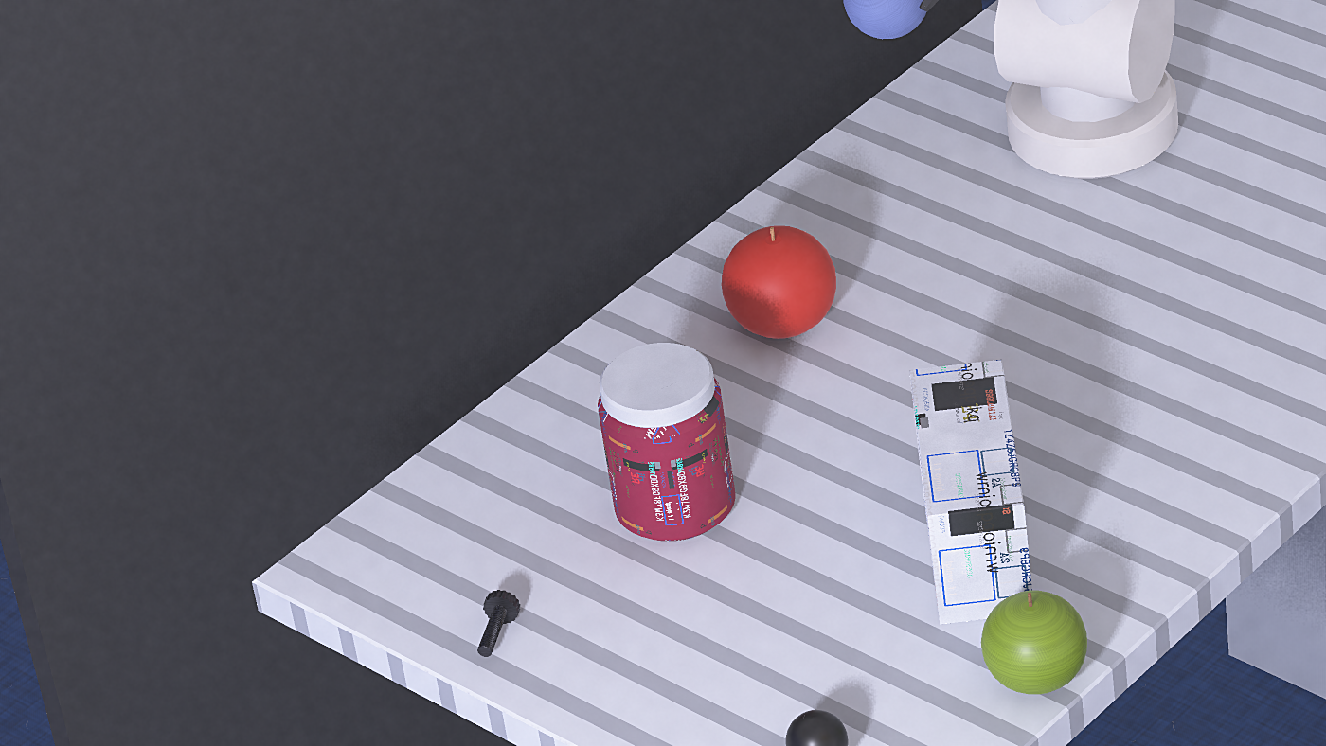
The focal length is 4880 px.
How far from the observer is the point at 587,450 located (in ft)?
11.13

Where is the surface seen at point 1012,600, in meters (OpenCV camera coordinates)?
(0.224, 0.146, 3.122)

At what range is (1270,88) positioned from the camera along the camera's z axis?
143.08 inches

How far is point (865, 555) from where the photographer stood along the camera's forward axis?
326.9cm

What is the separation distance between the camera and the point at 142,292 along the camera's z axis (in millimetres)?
3521

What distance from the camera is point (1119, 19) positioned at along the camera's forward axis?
3501mm

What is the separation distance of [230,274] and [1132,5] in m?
0.69

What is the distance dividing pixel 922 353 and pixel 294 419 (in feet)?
1.76

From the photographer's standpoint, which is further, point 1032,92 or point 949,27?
point 949,27

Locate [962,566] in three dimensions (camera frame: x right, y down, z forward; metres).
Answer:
(0.195, 0.126, 3.174)

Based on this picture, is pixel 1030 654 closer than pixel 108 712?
Yes

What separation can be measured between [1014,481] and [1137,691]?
128.9cm

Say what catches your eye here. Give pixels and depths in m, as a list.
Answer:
- bolt [498, 615]: 3.241 m
- jar [666, 442]: 3.244 m

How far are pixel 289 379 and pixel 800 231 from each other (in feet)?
1.50

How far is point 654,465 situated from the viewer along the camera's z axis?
3.26 m

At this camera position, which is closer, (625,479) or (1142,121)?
(625,479)

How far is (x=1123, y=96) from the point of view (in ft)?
11.60

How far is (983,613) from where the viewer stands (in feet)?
10.50
